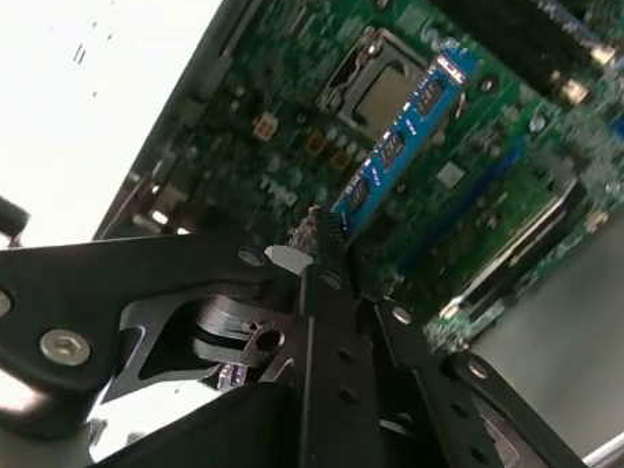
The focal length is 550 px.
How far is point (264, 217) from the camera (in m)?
0.36
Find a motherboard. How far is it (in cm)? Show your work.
Pixel: (538, 128)
Opposite edges: (237, 45), (623, 202)
Size in pixels = √((623 - 237)² + (202 - 45)²) = 417 px
Physical size ≈ 25.4 cm
Distance from the camera = focal length · physical size / size in pixels = 550 · 25.4 / 417 = 33.5 cm
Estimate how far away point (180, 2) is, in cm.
16.2
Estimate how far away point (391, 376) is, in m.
0.11
